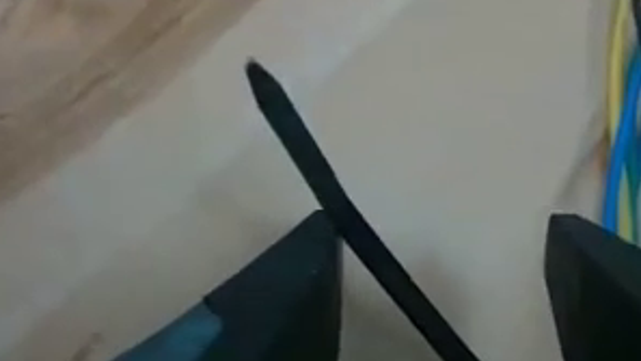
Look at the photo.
Q1. From the camera's viewpoint, is the spot at (173,273) closer in than the spot at (618,197)?
[A] Yes [B] No
A1. [A]

Q2. Which of these is closer to the viewer: the spot at (100,59) or the spot at (583,165)?
[A] the spot at (583,165) [B] the spot at (100,59)
A2. [B]

Q3. Relative to the camera, is the spot at (508,245) nearer than the spot at (294,234)?
[A] No [B] Yes
A3. [A]

Q4. Please tell me the depth of the spot at (402,70) as seen from the camera.
[A] 13 cm [B] 18 cm
A4. [A]

Q5. I'd like to know the distance between the spot at (173,273) and the spot at (583,165).
[A] 5 cm [B] 8 cm
A5. [B]

